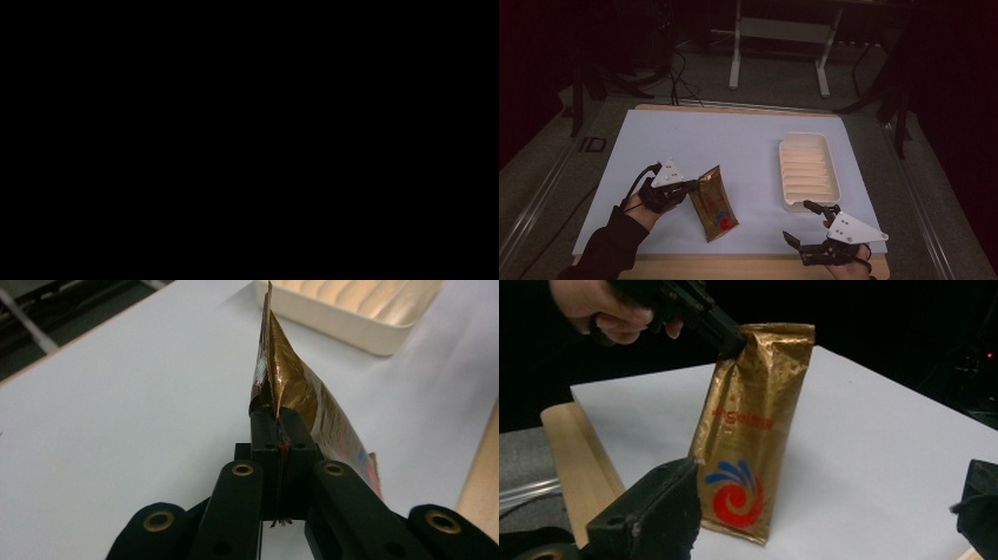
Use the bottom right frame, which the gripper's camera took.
Q: longest dimension the pouch at (748, 434)
Report lengths in cm. Roughly is fine.
A: 19
Q: Across, is the pouch at (748, 434) bigger than 5.8 cm?
A: yes
